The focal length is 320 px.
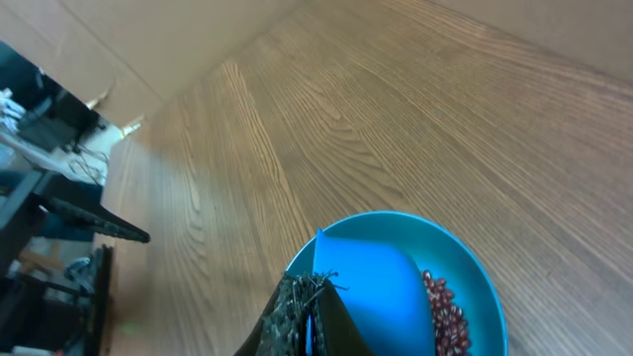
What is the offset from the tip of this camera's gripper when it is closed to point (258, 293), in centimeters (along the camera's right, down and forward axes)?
(-6.8, 10.9, 30.0)

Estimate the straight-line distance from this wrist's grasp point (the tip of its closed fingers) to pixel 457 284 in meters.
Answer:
0.199

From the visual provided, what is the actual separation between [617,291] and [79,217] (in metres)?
0.411

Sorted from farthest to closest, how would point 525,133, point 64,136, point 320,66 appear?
point 64,136, point 320,66, point 525,133

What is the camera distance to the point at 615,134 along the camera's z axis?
0.307 meters

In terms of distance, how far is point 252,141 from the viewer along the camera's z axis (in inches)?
23.02

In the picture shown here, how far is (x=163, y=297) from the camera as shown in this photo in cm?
46.8

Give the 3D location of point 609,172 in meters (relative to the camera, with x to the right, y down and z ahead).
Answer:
(0.271, -0.003, 0.291)

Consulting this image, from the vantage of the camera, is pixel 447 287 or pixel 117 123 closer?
pixel 447 287

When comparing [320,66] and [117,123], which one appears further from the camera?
[117,123]

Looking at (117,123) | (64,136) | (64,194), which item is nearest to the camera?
(64,194)

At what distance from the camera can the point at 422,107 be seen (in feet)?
1.446

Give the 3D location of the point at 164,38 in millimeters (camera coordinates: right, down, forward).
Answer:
(-356, -331, 762)

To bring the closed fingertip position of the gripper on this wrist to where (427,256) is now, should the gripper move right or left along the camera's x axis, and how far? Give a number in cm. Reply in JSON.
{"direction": "right", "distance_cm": 9.6}

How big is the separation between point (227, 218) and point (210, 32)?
1.724 ft

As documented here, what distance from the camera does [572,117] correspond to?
33.6 centimetres

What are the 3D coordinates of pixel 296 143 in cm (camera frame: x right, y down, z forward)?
(-2.8, -5.3, 52.3)

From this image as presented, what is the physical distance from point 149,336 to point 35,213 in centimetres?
28.7

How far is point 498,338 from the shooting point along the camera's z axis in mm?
187

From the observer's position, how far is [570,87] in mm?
356

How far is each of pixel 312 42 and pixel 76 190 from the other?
0.575 m

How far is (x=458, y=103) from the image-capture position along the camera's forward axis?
0.416 meters

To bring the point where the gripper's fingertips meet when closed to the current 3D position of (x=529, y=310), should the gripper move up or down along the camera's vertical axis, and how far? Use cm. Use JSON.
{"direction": "down", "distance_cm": 7.6}

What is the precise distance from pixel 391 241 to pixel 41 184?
0.269 metres

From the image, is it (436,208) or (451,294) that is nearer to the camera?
(451,294)

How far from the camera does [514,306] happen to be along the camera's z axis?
26.9 cm

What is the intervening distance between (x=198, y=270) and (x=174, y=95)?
57.5 centimetres
